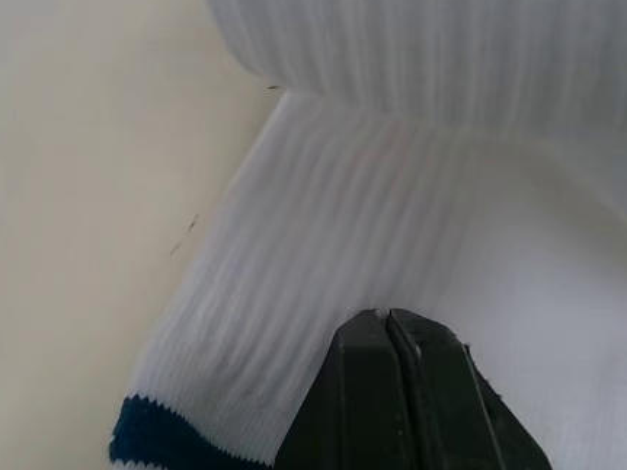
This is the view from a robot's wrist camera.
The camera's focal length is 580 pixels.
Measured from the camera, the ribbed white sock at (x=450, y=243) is 10cm away.
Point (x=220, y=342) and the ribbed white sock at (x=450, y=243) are 4cm apart.
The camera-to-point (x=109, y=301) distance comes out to 11cm.
